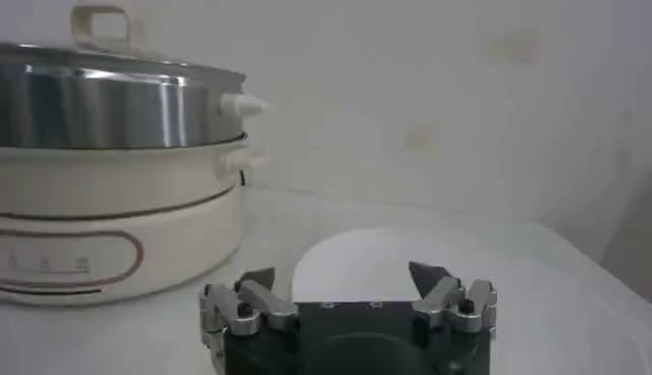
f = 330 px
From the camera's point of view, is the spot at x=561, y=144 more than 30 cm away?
yes
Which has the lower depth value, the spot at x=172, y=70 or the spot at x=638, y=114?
spot at x=172, y=70
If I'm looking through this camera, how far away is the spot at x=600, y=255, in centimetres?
65.8
